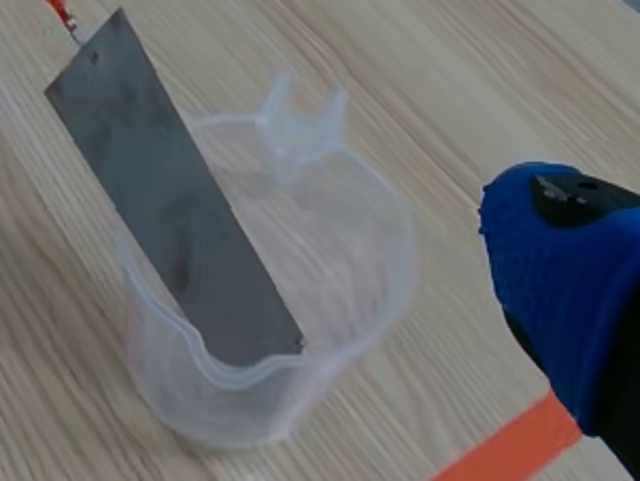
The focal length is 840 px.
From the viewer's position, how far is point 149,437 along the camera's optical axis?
29.3 centimetres

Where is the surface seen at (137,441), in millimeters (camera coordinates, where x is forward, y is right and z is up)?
(291, -64, -70)

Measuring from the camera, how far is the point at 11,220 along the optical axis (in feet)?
1.059

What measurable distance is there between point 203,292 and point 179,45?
0.204m

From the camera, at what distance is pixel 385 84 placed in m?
0.431

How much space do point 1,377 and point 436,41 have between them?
11.60 inches

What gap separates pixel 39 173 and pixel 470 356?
0.635ft

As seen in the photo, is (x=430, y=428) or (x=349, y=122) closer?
(x=430, y=428)

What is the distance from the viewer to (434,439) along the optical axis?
0.327m

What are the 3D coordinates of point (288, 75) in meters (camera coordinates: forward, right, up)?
(0.414, -0.016, 0.083)

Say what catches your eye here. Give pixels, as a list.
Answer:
- clear plastic beaker [326, 305]

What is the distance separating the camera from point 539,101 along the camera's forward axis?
45.8 centimetres

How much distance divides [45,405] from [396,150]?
20.5cm

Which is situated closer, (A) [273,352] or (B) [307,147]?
(A) [273,352]

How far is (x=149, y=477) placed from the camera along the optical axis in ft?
0.937

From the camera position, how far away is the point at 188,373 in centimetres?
24.6

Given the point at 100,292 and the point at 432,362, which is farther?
the point at 432,362

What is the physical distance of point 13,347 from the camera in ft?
0.968
